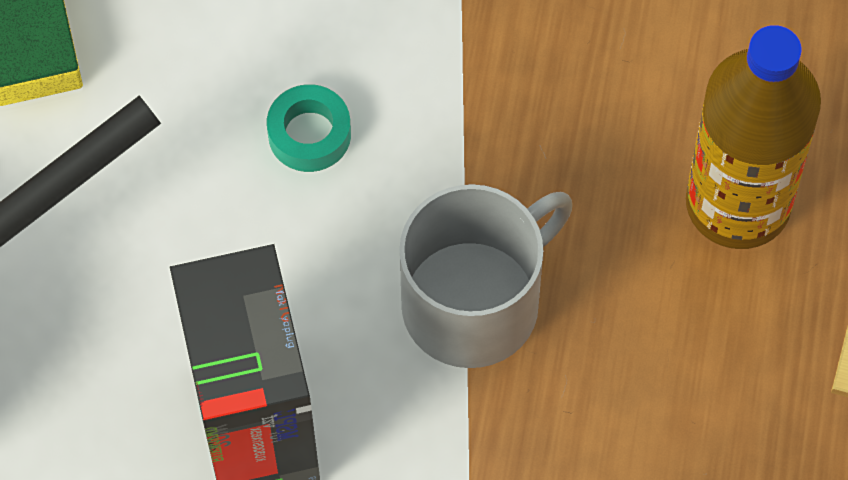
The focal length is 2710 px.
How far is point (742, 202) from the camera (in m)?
1.67
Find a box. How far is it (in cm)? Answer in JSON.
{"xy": [247, 366], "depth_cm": 154.0}
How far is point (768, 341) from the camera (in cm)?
171.0
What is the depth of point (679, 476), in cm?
167.4
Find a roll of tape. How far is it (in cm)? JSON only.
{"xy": [300, 105], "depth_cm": 176.6}
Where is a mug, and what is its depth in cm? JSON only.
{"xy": [475, 272], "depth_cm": 172.6}
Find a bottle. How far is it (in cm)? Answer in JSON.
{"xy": [753, 141], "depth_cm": 160.1}
